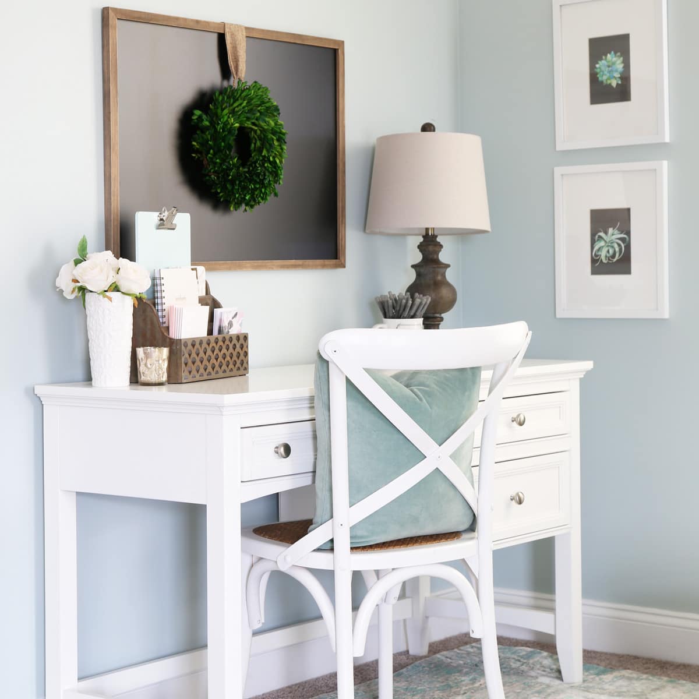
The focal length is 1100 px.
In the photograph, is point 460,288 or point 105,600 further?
point 460,288

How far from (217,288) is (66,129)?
525mm

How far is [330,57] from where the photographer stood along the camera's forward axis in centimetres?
287

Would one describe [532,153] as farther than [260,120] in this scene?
Yes

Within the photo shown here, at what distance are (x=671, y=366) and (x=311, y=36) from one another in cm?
129

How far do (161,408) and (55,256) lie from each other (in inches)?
18.4

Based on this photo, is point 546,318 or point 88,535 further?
point 546,318

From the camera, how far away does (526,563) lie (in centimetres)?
320

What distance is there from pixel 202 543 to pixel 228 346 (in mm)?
543

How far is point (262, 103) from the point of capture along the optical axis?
2566 mm

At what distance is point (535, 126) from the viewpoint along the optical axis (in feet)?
10.4

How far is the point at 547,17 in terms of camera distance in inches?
123

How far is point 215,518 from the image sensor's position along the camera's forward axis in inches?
76.3

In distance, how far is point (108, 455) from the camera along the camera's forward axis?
2109 millimetres

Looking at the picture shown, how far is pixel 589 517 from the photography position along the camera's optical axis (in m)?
3.09

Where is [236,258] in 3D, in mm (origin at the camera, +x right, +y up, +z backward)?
(-271, 217, -2621)

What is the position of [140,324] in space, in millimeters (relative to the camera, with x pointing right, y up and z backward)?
(-422, 50, -2213)

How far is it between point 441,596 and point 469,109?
1.46m

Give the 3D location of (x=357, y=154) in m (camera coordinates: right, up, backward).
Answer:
(0.02, 0.53, -2.97)

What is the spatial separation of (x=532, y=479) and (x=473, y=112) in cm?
122

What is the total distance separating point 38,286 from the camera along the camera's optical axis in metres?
2.23
